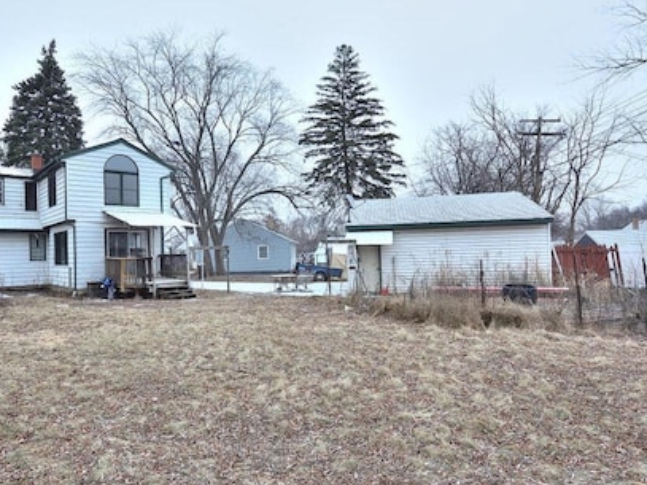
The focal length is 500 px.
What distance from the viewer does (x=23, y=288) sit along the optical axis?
17.1 metres

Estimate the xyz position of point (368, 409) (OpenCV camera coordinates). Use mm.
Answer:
(400, 1580, 4823)

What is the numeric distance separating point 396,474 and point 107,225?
1530 centimetres

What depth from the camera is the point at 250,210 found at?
32833 millimetres

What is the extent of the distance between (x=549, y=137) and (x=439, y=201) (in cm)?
1346

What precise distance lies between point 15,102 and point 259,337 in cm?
3358

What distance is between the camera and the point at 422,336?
828 cm

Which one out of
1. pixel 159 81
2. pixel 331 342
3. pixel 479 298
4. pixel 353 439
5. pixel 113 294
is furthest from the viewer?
pixel 159 81

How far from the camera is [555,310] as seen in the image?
9747mm

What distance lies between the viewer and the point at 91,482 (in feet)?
10.2

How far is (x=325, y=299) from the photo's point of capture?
1306 centimetres

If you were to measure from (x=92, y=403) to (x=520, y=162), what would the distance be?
2850 cm

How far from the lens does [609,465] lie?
12.5 feet

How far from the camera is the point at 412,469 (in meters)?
3.57

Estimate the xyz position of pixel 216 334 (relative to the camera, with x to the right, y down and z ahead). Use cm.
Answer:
(-180, 154, 820)

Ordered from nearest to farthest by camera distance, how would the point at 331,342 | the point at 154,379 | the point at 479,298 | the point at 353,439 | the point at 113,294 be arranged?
the point at 353,439 < the point at 154,379 < the point at 331,342 < the point at 479,298 < the point at 113,294

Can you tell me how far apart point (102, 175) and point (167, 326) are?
9.41 m

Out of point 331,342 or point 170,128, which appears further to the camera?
point 170,128

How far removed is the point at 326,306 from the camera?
39.6 feet

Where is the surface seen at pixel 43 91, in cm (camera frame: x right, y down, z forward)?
(-1920, -1039, 3223)

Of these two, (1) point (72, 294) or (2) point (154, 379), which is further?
(1) point (72, 294)

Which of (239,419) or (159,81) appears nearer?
(239,419)

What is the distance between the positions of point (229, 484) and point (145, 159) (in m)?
16.2
